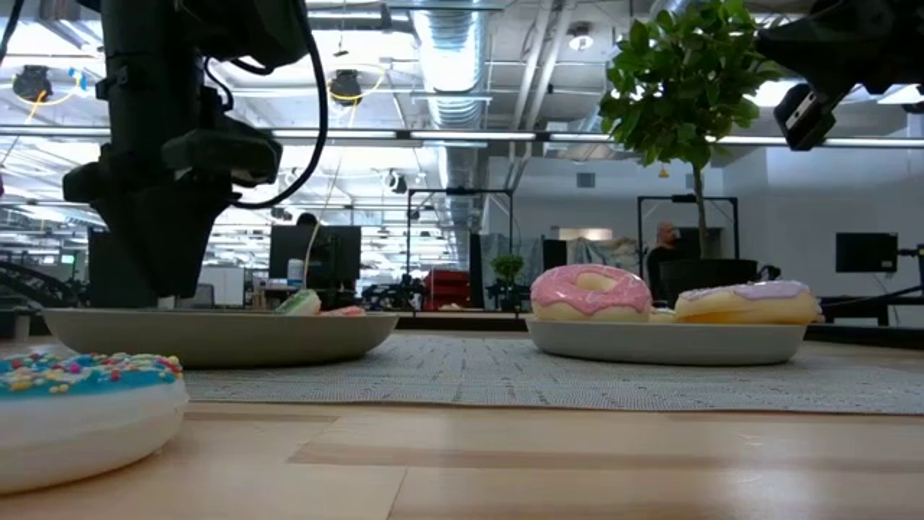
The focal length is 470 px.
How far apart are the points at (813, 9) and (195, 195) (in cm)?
52.0
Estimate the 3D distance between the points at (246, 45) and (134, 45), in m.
0.070
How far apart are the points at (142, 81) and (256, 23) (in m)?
0.083
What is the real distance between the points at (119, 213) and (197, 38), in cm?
12.9
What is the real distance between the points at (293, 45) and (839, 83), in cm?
40.1
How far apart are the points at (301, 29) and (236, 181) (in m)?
0.143
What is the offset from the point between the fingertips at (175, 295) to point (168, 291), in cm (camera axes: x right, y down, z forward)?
-1.1, -0.2, 0.9
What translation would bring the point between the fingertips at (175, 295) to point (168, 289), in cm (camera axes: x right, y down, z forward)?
-1.1, -0.4, 0.9
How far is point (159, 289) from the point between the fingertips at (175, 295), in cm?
1.5
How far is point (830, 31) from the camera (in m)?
0.345
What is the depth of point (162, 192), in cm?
28.0
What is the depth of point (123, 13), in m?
0.296
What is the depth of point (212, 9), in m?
0.282
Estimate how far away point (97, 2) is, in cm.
31.7
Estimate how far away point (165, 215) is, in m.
0.295
